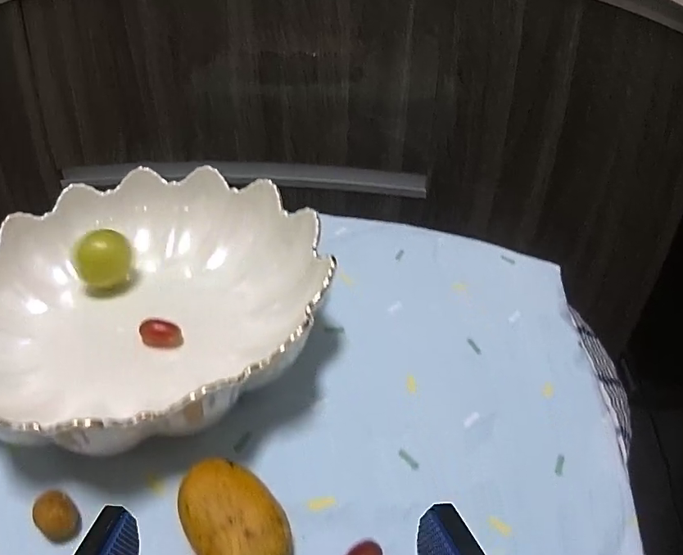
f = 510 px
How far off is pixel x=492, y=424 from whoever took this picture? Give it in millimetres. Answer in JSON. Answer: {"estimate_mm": 296}
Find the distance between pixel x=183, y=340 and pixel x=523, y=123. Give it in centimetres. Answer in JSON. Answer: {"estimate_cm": 54.3}
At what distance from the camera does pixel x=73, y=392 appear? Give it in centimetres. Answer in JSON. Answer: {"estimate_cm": 28.9}
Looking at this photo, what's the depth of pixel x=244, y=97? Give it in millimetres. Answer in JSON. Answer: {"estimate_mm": 660}
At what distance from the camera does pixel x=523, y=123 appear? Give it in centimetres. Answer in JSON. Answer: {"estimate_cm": 64.4}
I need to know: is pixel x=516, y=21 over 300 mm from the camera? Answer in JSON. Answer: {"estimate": true}
